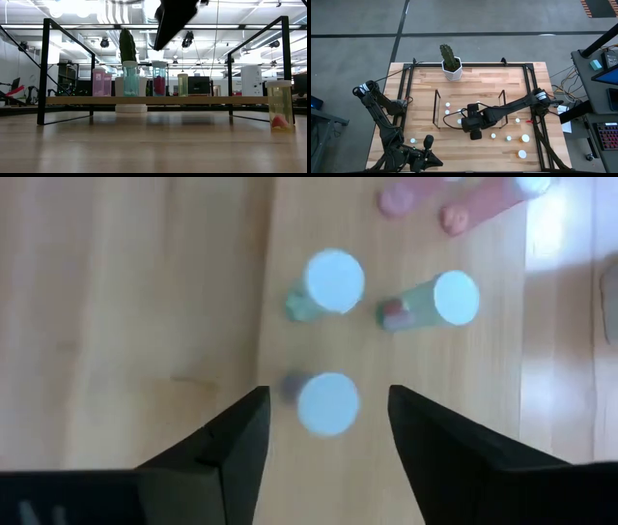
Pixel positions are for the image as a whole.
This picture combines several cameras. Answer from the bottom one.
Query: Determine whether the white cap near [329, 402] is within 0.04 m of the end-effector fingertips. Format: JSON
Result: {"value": true}
